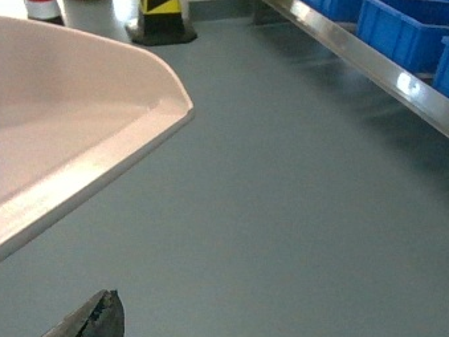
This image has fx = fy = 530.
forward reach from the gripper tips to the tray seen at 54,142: 173 mm.
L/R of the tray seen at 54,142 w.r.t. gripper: Left.
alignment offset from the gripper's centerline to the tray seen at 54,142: Left 132 mm / down 45 mm.
